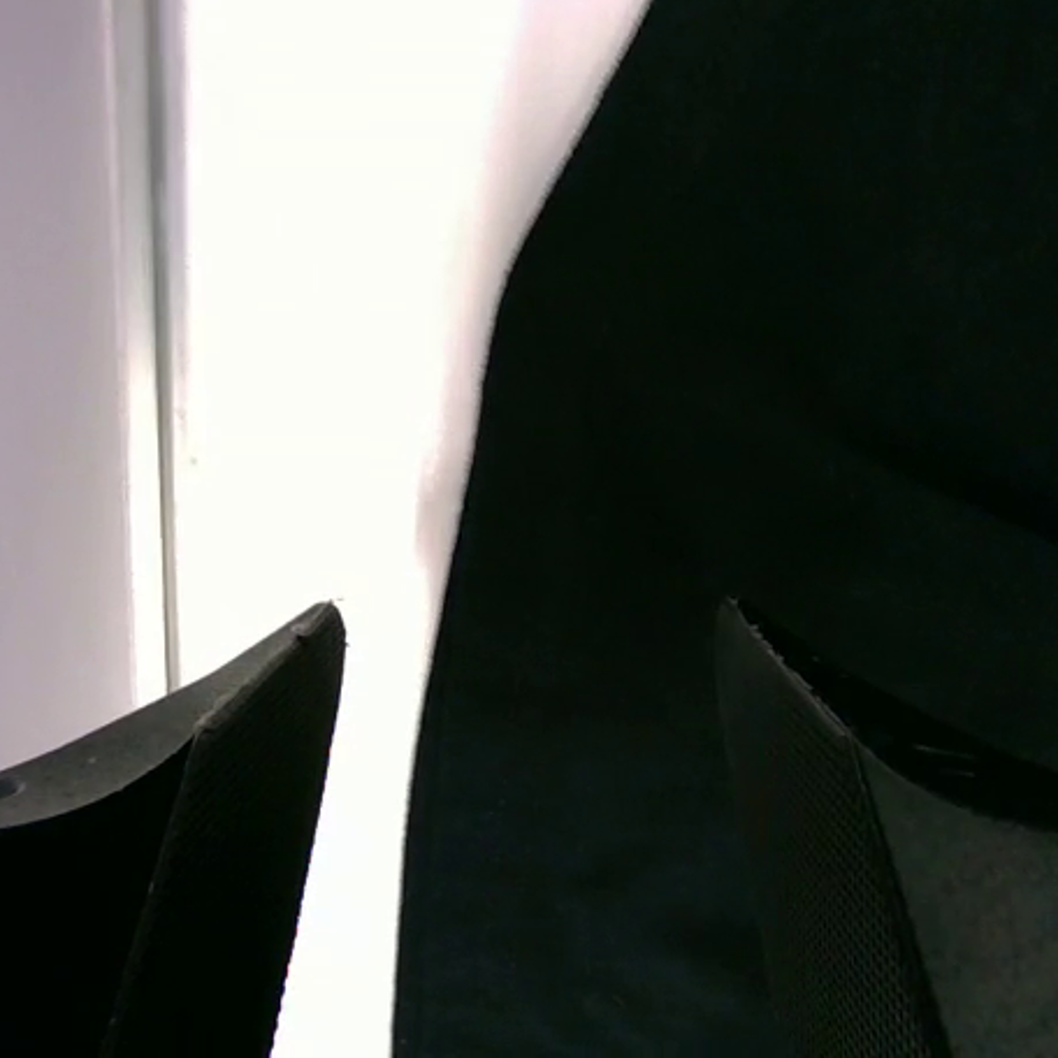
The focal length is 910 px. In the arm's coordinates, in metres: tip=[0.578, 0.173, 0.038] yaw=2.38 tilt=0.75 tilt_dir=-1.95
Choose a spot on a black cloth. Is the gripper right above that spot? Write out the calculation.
Black cloth: pixel (875, 344)
Where the gripper would land: (563, 580)
Gap right in the image ~ 0.052 m
Gap up in the image ~ 0.044 m
Image right, in the arm's axes = (cos(yaw), sin(yaw)) = (cos(2.38), sin(2.38)) = (-0.724, 0.690)
Image up, in the arm's axes = (-sin(yaw), cos(yaw)) = (-0.690, -0.724)
Move = gap right * image right + gap up * image up = 0.052 * (-0.724, 0.690) + 0.044 * (-0.690, -0.724) = (-0.068, 0.004) m
Target = tip + move = (0.578, 0.173) + (-0.068, 0.004) = (0.510, 0.177) m
Length of the move = sqrt((-0.068)**2 + 0.004**2) = 0.068 m
Lined up (within 0.02 m)? 0.068 >= 0.02, so no
